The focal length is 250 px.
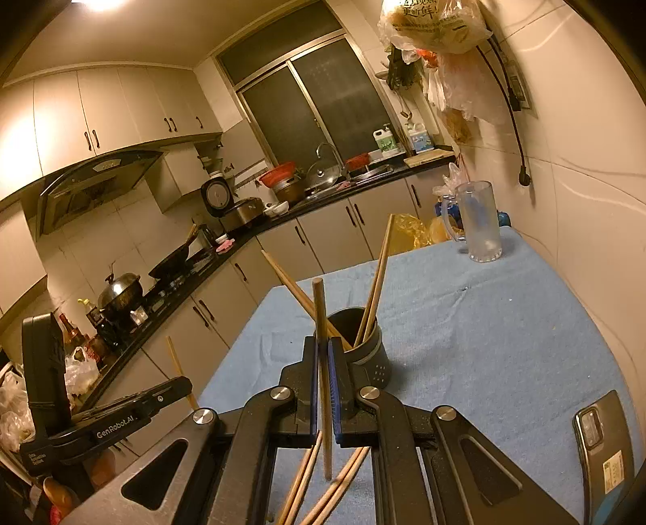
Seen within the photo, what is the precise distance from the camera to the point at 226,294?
135.0 cm

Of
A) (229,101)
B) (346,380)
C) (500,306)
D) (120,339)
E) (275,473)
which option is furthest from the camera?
(229,101)

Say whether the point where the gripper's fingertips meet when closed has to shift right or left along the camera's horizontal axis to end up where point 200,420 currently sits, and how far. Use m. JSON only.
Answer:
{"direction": "left", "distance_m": 0.038}

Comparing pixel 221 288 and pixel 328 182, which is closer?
pixel 221 288

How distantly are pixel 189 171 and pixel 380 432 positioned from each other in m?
1.958

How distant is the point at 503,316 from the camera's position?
29.3 centimetres

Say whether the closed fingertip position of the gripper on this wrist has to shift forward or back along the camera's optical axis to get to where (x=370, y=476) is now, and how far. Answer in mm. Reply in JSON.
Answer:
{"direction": "forward", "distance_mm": 70}

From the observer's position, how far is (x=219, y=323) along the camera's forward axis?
124.8cm

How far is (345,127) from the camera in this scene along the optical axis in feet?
5.687

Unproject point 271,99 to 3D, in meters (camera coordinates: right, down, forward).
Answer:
(-0.400, -1.554, 1.701)

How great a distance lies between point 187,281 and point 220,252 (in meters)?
0.387

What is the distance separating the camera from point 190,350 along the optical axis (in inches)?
40.83

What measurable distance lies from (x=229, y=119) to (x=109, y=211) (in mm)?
1295

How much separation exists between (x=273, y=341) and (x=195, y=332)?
0.777 metres

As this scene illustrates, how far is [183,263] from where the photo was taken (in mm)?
1349

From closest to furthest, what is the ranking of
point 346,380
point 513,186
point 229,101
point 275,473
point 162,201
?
point 346,380 < point 275,473 < point 513,186 < point 162,201 < point 229,101

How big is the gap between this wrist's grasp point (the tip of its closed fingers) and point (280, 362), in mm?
340

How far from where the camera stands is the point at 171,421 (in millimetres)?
815

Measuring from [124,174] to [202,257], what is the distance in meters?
0.843

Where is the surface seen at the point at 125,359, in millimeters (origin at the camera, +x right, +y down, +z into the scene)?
(-754, 315, 719)

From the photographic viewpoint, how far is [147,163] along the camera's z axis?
1.107m

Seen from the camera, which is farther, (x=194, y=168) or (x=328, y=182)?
(x=328, y=182)

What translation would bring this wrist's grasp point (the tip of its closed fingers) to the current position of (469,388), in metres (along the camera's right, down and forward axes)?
(0.181, 0.095, 0.108)

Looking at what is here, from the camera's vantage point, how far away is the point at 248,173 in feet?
6.596

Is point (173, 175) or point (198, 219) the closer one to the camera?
point (173, 175)

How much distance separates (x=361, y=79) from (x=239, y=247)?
1.630 metres

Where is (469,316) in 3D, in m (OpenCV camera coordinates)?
(0.235, 0.058, 0.331)
